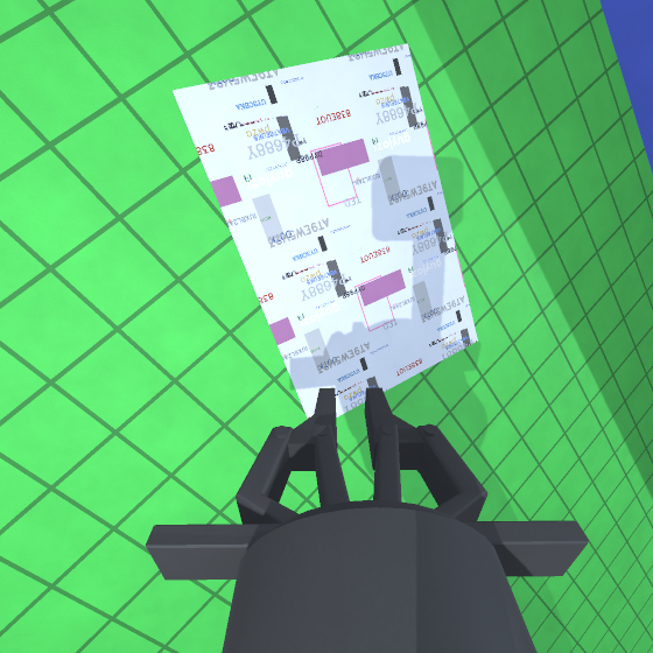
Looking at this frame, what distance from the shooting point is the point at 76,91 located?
21.8cm

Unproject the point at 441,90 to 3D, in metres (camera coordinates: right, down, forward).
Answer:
(0.109, -0.225, 0.312)

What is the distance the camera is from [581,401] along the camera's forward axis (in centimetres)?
45.0

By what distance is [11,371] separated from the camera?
0.227 metres

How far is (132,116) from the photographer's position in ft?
0.758

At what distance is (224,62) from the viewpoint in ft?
0.808

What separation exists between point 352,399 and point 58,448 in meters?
0.239

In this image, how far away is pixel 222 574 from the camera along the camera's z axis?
0.309ft

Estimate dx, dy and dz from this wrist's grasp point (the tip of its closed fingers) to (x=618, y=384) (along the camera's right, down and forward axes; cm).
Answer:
(41.2, 5.0, 32.9)

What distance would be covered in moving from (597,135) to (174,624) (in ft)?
2.234

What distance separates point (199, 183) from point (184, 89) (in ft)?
0.214

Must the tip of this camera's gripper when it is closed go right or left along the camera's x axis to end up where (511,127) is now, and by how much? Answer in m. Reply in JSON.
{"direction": "right", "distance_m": 0.185}

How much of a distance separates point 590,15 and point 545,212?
0.217m

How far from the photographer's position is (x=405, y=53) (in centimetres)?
29.4

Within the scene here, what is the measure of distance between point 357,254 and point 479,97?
20.6cm

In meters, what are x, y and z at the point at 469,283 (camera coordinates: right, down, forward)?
(0.155, -0.046, 0.355)

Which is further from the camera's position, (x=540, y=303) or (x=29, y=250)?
(x=540, y=303)

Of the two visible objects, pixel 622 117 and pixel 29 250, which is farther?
pixel 622 117

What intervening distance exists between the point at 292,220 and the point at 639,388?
0.575 m

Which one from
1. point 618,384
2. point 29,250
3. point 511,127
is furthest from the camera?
point 618,384

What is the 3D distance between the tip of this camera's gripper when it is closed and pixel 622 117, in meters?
0.523

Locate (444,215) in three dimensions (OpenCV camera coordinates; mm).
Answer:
(120, -113, 332)

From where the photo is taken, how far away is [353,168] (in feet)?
0.958

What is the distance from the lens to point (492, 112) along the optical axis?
13.21 inches

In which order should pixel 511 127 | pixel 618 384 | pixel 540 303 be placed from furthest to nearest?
pixel 618 384 > pixel 540 303 > pixel 511 127

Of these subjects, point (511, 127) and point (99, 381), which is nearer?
point (99, 381)

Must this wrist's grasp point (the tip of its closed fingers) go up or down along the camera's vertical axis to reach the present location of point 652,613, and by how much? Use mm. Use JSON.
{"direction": "down", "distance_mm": 499}
